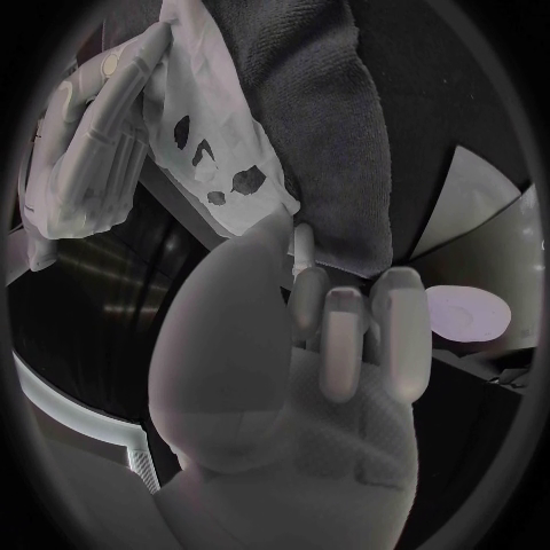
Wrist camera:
- Compute the depth of the point at (312, 194) in camera coordinates. Measure in cm. Round it.
= 10
- Compute the depth of the point at (179, 155) in camera coordinates. Measure in cm. Round it.
= 13
- Compute the depth of the point at (408, 252) in camera coordinates. Measure in cm. Round it.
= 8
- Compute the depth of the point at (180, 264) in camera coordinates. Measure in cm. Round it.
= 97
- Compute the depth of the point at (317, 142) in camera coordinates. Measure in cm. Round it.
= 7
- Compute the depth of the point at (185, 178) in camera coordinates. Measure in cm. Round it.
= 18
- The point at (330, 193) — depth? Measure in cm. Round it.
= 9
- Next, the distance between the point at (330, 193) and the point at (185, 178). Measure in cm. Round it.
= 20
